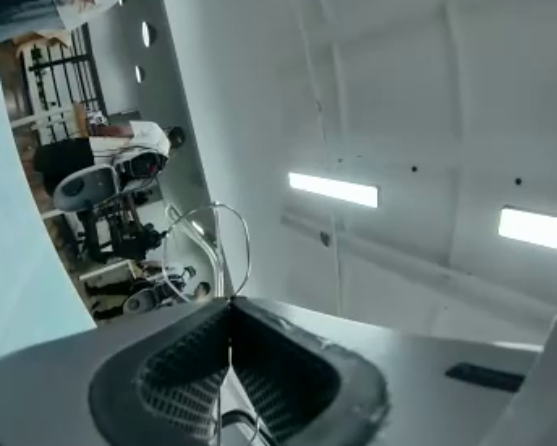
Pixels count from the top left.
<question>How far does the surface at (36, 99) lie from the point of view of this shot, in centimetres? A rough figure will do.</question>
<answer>197 centimetres</answer>
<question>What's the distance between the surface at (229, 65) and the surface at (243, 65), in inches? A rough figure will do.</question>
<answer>11 inches</answer>
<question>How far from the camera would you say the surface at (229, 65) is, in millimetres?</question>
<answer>3450 millimetres</answer>
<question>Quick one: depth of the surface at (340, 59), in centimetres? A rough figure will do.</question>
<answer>279 centimetres</answer>
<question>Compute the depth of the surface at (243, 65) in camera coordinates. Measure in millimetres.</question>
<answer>3580 millimetres</answer>
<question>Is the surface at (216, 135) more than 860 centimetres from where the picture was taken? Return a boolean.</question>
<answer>False</answer>
